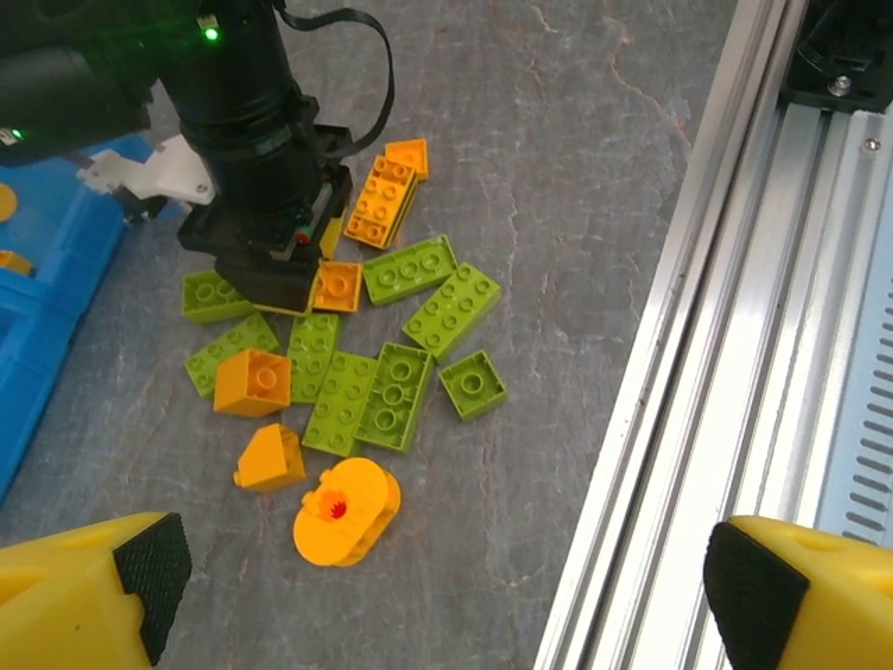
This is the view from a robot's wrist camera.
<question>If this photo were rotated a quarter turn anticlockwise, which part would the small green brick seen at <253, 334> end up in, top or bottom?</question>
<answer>bottom</answer>
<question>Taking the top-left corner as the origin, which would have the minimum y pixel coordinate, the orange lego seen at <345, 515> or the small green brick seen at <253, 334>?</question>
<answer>the small green brick</answer>
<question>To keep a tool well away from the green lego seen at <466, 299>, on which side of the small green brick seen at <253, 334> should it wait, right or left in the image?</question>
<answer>left</answer>
